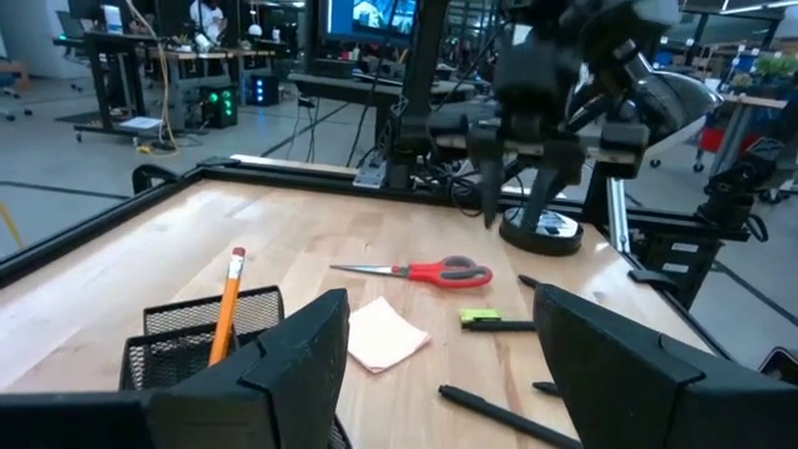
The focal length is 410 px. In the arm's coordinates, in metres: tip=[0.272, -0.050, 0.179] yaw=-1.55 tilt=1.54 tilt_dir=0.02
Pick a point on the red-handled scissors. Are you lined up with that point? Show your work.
Red-handled scissors: pixel (418, 271)
Going straight down, the gripper lands: below the image
Error right in the image ~ 0.027 m
Error up in the image ~ 0.343 m
Image right, in the arm's axes = (cos(yaw), sin(yaw)) = (cos(-1.55), sin(-1.55)) = (0.021, -1.000)
Image up, in the arm's axes = (-sin(yaw), cos(yaw)) = (1.000, 0.021)
Move = error right * image right + error up * image up = 0.027 * (0.021, -1.000) + 0.343 * (1.000, 0.021) = (0.344, -0.020) m
New position = tip + move = (0.272, -0.050) + (0.344, -0.020) = (0.616, -0.070) m
Distance to move = sqrt(0.344**2 + (-0.020)**2) = 0.345 m
Lined up (within 0.02 m)? 0.345 >= 0.02, so no
